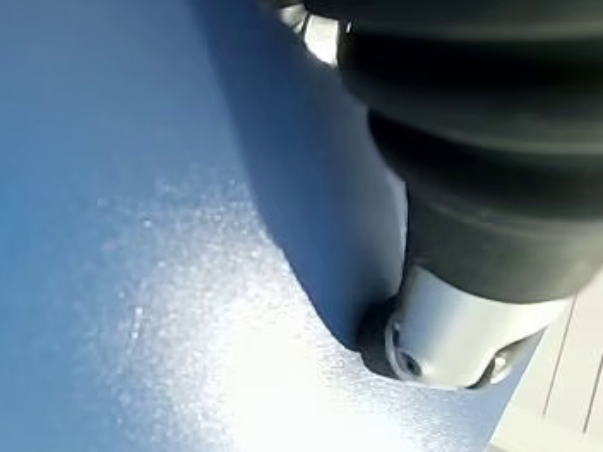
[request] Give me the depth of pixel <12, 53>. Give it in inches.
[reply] about 2.8 in
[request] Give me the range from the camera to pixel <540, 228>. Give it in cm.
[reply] about 7.7 cm
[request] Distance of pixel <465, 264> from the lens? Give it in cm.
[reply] about 8.8 cm
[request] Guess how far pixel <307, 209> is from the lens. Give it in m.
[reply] about 0.100 m
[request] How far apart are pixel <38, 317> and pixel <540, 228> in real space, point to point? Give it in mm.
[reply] about 72 mm
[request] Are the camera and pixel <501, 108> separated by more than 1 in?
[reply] yes
